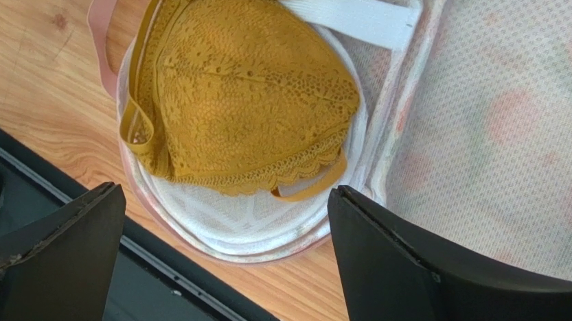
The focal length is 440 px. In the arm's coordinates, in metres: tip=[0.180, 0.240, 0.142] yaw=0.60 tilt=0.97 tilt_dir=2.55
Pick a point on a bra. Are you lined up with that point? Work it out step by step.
Bra: at (244, 103)
Where the gripper would land, going straight down: (309, 177)
Offset right in the picture ~ -0.027 m
Offset up in the picture ~ 0.038 m
Picture right, in the arm's axes = (cos(yaw), sin(yaw)) = (cos(0.60), sin(0.60)) = (0.825, 0.565)
Picture up, in the arm's axes = (-sin(yaw), cos(yaw)) = (-0.565, 0.825)
Move = offset right * picture right + offset up * picture up = -0.027 * (0.825, 0.565) + 0.038 * (-0.565, 0.825) = (-0.044, 0.016) m
New position = tip + move = (0.180, 0.240) + (-0.044, 0.016) = (0.136, 0.256) m
Distance to move = sqrt((-0.044)**2 + 0.016**2) = 0.047 m
Lined up (within 0.02 m)? 0.047 >= 0.02, so no
